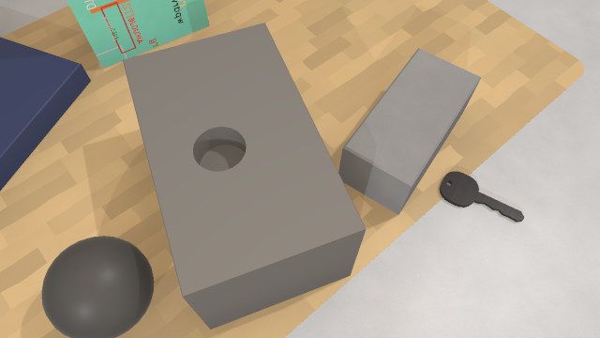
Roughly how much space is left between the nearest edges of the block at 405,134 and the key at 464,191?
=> 0.5 in
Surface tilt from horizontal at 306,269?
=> 90°
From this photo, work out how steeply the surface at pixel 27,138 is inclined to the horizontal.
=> 90°
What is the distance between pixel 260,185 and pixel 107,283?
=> 3.6 in
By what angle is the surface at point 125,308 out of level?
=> 64°
